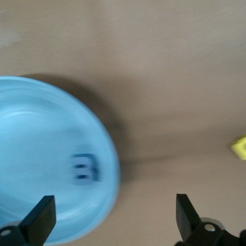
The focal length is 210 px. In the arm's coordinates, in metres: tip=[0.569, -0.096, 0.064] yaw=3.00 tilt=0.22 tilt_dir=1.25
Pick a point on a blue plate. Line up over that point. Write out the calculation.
Blue plate: at (12, 139)
Where the gripper would land: (123, 156)
Error right in the picture ~ -0.120 m
Error up in the picture ~ 0.023 m
Picture right, in the arm's axes = (cos(yaw), sin(yaw)) = (cos(3.00), sin(3.00)) = (-0.990, 0.141)
Picture up, in the arm's axes = (-sin(yaw), cos(yaw)) = (-0.141, -0.990)
Move = error right * picture right + error up * picture up = -0.120 * (-0.990, 0.141) + 0.023 * (-0.141, -0.990) = (0.116, -0.040) m
Goal = tip + move = (0.569, -0.096) + (0.116, -0.040) = (0.685, -0.136) m
Length of the move = sqrt(0.116**2 + (-0.040)**2) = 0.123 m
Lined up before the move (within 0.02 m)? 0.123 >= 0.02, so no
